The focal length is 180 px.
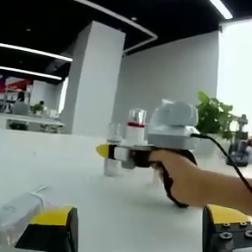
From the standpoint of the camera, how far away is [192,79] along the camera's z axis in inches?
105.21

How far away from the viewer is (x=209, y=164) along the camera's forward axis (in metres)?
0.685

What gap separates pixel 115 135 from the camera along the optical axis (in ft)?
1.354

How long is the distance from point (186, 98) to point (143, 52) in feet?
5.258

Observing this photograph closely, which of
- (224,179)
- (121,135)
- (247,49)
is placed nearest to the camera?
(224,179)

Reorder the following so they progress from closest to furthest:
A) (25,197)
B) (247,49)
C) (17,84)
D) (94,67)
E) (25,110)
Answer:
(25,197) < (247,49) < (94,67) < (25,110) < (17,84)

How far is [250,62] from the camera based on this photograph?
194.3 cm

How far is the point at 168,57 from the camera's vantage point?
3.132 m

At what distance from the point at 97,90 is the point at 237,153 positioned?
8.410ft

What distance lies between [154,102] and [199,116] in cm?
235.1

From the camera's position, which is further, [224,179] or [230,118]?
[230,118]

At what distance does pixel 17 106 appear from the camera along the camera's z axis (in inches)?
139.07

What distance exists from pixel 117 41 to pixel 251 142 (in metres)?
2.904

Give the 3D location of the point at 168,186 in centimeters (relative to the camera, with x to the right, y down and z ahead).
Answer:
(6.5, 9.3, 26.7)

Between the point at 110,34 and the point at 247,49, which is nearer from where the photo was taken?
the point at 247,49

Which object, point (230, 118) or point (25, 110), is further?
point (25, 110)

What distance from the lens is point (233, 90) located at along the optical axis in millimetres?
2157

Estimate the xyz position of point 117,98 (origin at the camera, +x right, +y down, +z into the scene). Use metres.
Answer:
(-0.193, -0.633, 4.242)

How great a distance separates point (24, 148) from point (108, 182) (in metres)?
0.357

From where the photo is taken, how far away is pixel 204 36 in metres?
2.503

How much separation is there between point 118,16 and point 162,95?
5.155 ft

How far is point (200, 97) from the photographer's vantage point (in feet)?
3.529

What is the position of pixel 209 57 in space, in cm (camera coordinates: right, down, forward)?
(125.7, -105.0, 244.1)
